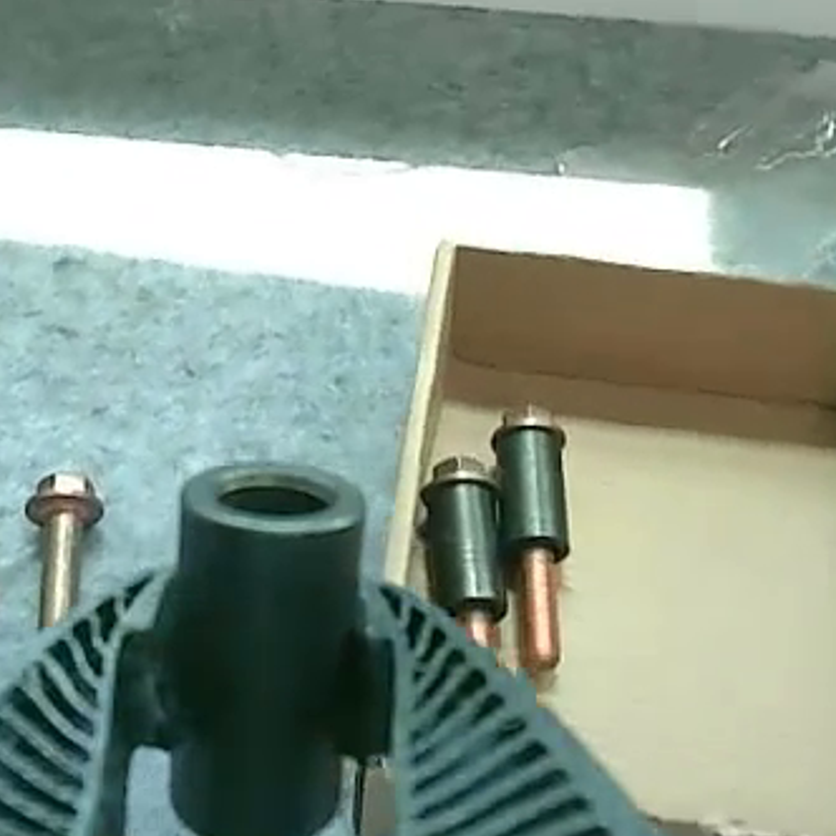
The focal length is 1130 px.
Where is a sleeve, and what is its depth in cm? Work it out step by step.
Pixel: (263, 653)
Opposite edges: (157, 655), (361, 655)
Size in the image = 361 - 157 = 204 px
True size ≈ 2.1 cm
Depth = focal length * true size / size in the image = 1130 * 2.1 / 204 = 11.6 cm
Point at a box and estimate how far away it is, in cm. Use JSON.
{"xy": [673, 331], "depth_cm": 32.7}
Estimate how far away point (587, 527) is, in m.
0.31
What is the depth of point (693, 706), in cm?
28.0
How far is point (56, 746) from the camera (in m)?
0.10
